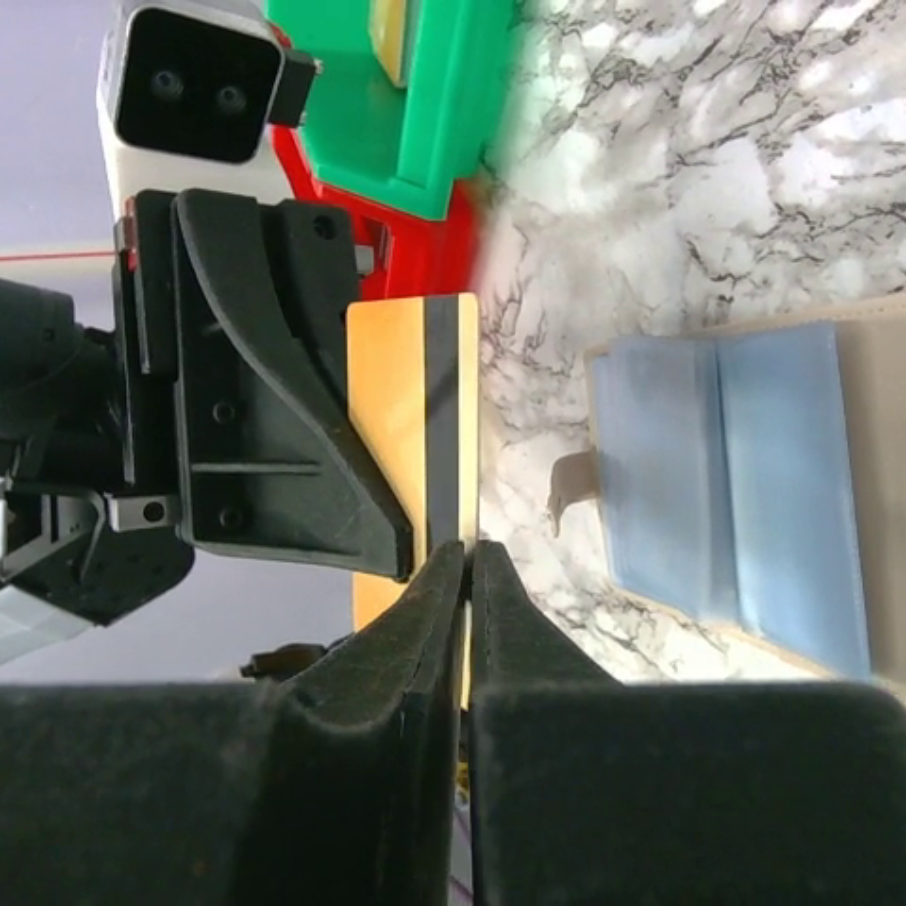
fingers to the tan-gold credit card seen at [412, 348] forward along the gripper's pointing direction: 4 cm
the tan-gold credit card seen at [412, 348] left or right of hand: Left
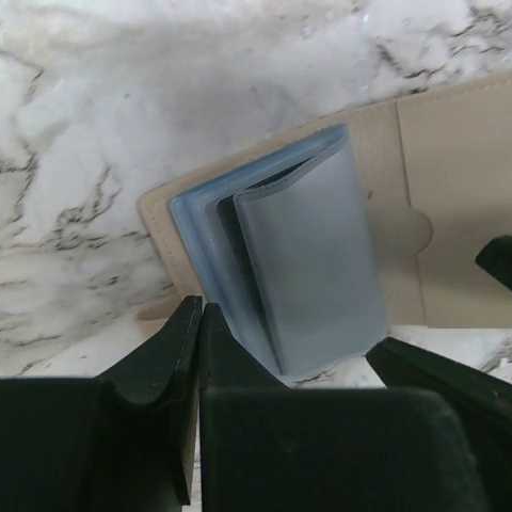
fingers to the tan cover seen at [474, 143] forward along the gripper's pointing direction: 5 cm
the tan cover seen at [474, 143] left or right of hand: Right
